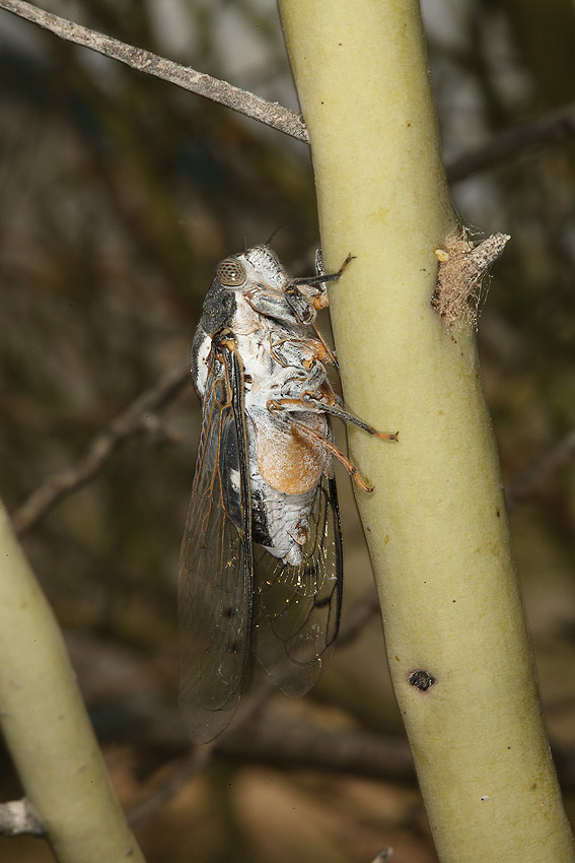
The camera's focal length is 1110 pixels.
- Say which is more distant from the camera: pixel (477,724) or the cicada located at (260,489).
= cicada located at (260,489)
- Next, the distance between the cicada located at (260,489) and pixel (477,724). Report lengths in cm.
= 3.1
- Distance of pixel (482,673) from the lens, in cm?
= 6.0
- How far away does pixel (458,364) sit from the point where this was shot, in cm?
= 5.9
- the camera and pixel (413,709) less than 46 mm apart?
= no
